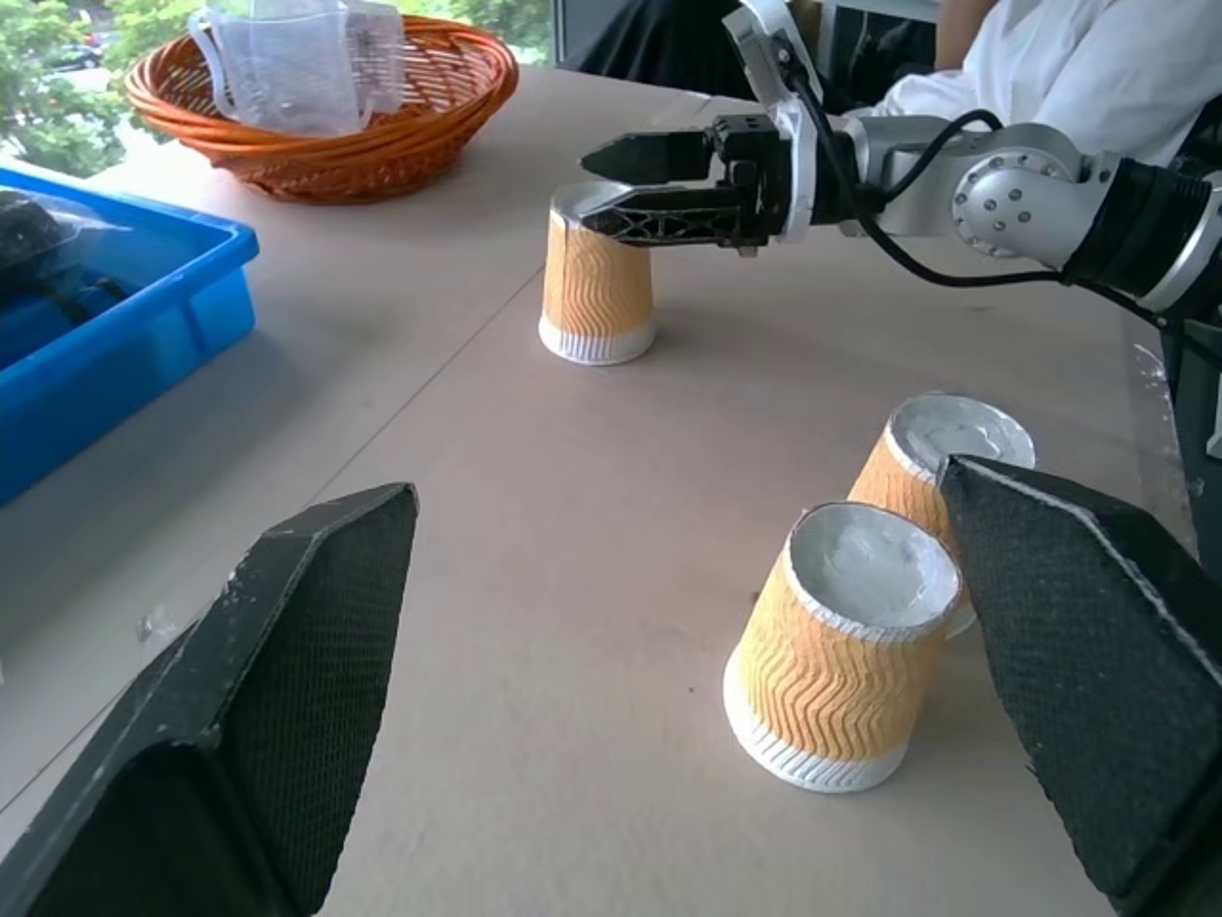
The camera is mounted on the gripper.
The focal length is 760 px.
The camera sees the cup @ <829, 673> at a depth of 228mm.
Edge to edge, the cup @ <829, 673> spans 57mm.
